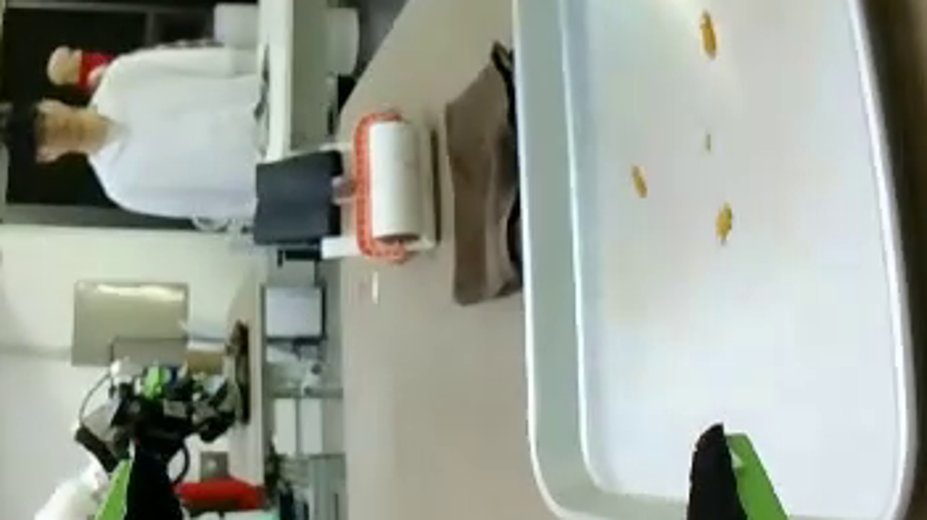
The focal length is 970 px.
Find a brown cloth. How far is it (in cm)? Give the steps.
Pixel: (484, 114)
Edges: (477, 78), (489, 300)
Apparent size = √((489 - 477)² + (300 - 78)²) = 222 px
True size ≈ 16.6 cm
Distance = focal length · true size / apparent size = 970 · 16.6 / 222 = 72.5 cm
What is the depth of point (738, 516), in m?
0.12
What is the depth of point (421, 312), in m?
0.90
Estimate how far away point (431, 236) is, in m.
0.84
